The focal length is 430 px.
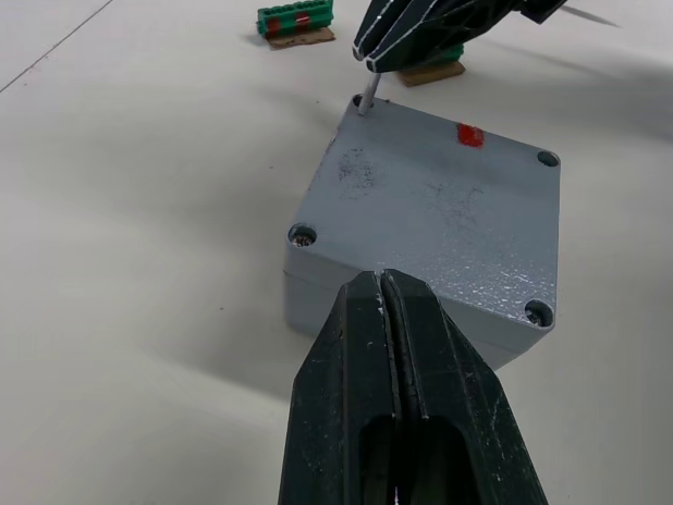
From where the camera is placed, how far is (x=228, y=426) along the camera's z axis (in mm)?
123

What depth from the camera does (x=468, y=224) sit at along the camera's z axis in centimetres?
11.9

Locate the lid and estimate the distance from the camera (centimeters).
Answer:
(435, 213), 11.9 centimeters

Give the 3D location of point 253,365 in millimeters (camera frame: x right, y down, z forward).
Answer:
(-26, 35, 134)

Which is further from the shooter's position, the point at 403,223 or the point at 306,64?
the point at 306,64

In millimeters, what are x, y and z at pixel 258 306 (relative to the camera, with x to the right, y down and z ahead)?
(-26, 18, 146)

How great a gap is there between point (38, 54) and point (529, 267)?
24.7cm

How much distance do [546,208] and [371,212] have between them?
5.3cm

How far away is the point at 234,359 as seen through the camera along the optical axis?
0.442 ft

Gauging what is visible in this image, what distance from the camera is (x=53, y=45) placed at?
21.9cm

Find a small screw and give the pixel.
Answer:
(369, 93)

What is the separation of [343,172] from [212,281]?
2.40 inches

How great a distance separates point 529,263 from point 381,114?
6.4 centimetres

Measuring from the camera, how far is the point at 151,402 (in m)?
0.125

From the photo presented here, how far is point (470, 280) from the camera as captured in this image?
0.108 meters

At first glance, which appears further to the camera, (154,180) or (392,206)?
(154,180)

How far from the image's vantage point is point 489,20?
12.5cm

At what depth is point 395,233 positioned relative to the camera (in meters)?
0.114

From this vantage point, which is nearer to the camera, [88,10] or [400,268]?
[400,268]
